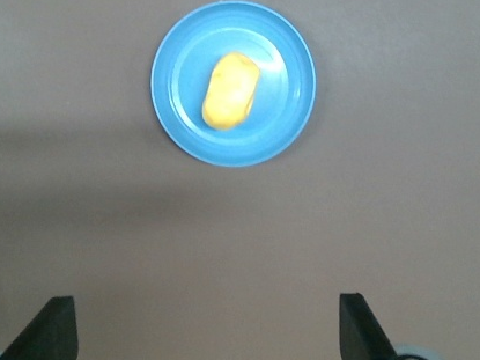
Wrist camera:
Determine the physical width of the plate at pixel (220, 28). (Unit: mm) Tell me briefly.
Answer:
The real-world width of the plate at pixel (220, 28) is close to 197 mm.
